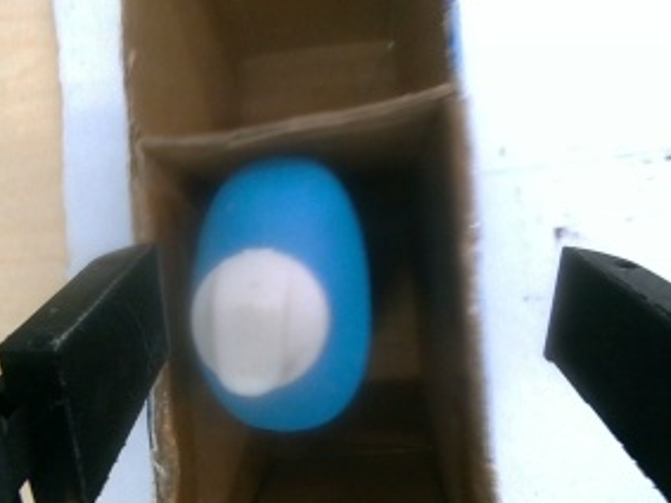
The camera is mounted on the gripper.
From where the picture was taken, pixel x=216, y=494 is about 19 centimeters away.
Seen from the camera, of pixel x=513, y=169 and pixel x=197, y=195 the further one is pixel x=513, y=169.
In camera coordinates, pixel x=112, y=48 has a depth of 33 centimeters.
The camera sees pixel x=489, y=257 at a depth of 31 centimeters.
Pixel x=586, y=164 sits 31 centimeters from the camera.
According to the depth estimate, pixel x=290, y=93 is 32 centimeters from the camera.
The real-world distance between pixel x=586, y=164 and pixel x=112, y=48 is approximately 31 centimeters.
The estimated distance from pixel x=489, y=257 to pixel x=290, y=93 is 16 centimeters.
